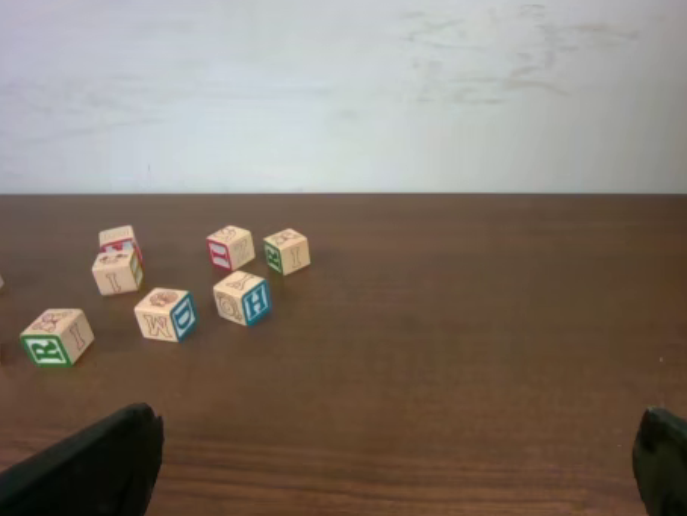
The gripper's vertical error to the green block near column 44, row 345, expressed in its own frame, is 13.7 cm down.
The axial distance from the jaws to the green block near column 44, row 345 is 21.8 cm.
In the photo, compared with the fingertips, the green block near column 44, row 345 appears higher.
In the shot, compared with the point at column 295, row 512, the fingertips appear higher.
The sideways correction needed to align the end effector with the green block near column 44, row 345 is 25.5 cm to the left.
